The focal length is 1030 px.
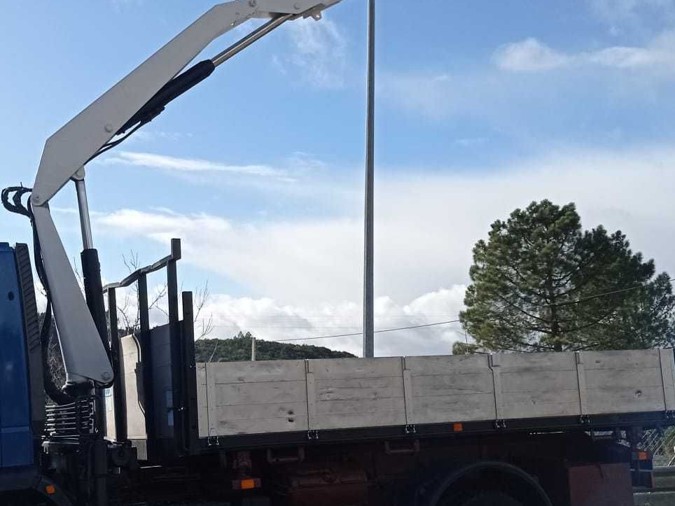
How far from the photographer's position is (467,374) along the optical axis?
7.89 meters

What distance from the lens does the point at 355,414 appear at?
745cm

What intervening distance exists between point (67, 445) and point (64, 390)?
400 millimetres

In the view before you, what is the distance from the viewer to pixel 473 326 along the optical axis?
1643 inches

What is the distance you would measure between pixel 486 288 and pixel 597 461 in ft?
109

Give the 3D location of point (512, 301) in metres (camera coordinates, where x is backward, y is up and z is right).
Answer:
(-41.27, -1.93, 6.78)

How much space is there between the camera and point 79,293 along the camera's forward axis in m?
7.18

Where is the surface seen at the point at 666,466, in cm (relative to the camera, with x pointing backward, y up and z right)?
(-1243, -249, 379)

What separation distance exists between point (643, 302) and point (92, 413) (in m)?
36.3

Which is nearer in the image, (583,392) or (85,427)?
(85,427)

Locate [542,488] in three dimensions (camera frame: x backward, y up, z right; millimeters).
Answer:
(-8391, -1878, 1609)

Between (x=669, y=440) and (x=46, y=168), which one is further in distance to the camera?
(x=669, y=440)

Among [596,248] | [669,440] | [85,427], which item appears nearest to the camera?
[85,427]

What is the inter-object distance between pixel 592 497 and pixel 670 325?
114 ft

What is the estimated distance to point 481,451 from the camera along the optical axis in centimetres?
820

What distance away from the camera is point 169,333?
7177 mm

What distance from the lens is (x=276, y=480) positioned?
763 centimetres

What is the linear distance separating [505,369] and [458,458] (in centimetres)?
77

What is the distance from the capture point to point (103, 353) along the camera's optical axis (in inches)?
279

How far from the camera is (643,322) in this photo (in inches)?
1601

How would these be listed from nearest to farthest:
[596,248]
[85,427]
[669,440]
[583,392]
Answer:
[85,427]
[583,392]
[669,440]
[596,248]

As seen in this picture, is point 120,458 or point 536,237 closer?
point 120,458

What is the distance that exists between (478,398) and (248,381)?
1873mm
